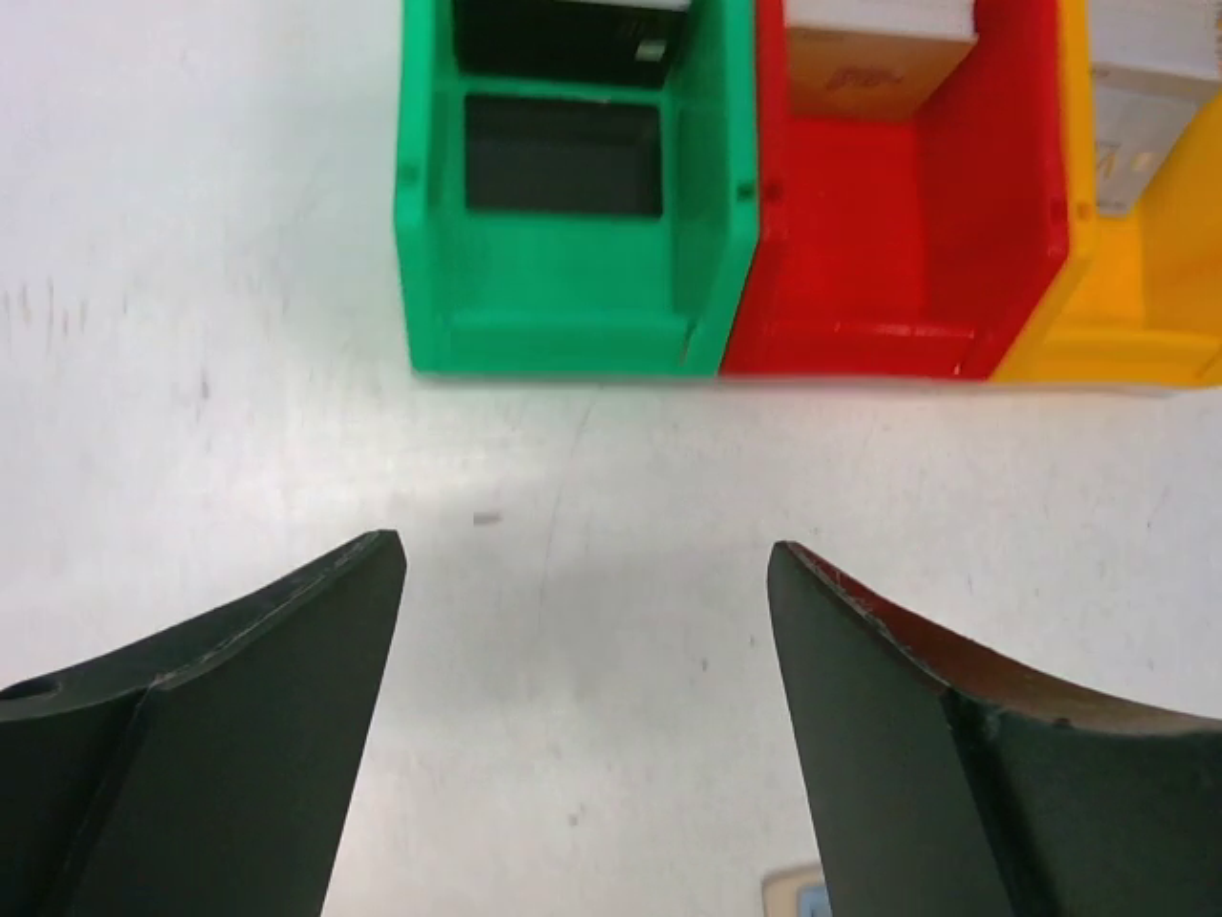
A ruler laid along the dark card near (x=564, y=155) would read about 8.4 cm.
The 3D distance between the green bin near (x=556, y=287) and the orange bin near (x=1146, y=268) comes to 29.3 cm.
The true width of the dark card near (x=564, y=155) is 4.9 cm.
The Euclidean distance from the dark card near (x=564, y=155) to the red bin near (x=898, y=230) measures 15.8 cm.
